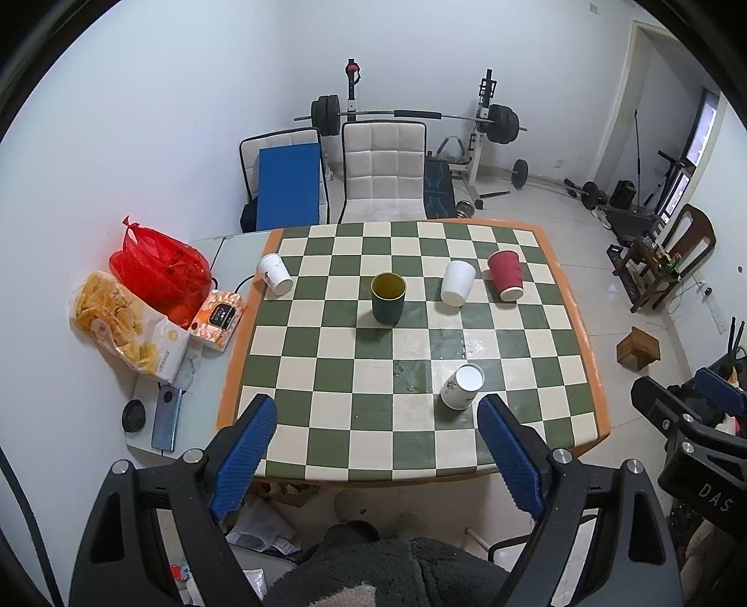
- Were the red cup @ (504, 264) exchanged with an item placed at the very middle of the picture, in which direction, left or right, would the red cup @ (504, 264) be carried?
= left
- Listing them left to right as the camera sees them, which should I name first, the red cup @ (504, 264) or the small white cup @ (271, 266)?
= the small white cup
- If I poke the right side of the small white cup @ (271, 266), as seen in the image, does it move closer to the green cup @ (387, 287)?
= no
